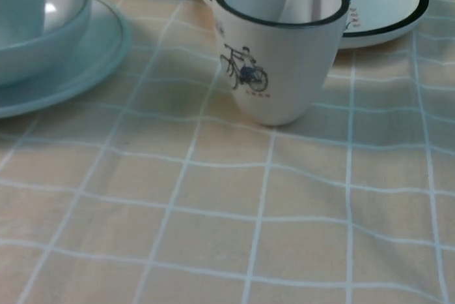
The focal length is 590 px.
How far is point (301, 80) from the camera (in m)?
0.341
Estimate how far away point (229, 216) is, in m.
0.310
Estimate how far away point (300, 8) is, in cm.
36.5
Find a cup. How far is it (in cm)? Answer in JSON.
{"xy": [275, 53], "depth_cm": 32.2}
